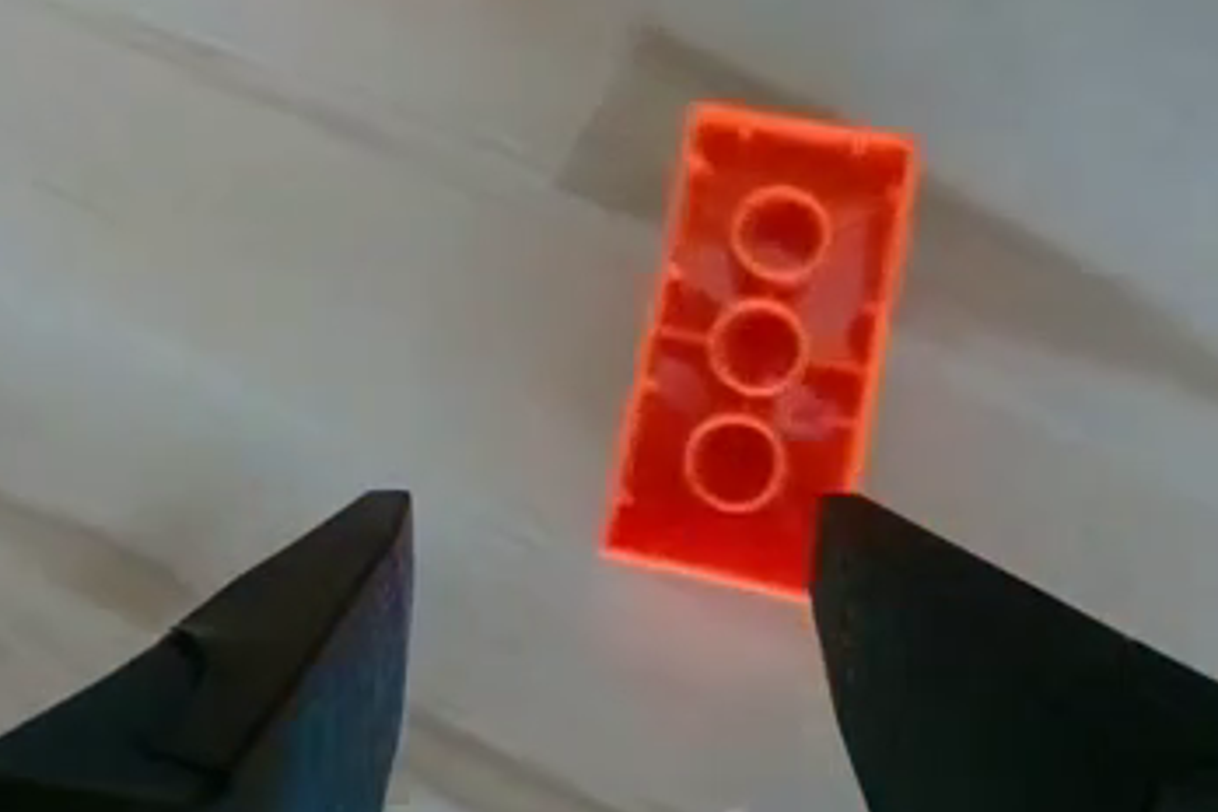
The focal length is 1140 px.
I'd like the real length of the red brick at (x=764, y=344), please.
[A] 10.1 centimeters
[B] 6.5 centimeters
[B] 6.5 centimeters
Not the length, the width: how wide is the red brick at (x=764, y=344)?
[A] 6.2 centimeters
[B] 3.2 centimeters
[C] 23.4 centimeters
[D] 12.0 centimeters
[B] 3.2 centimeters
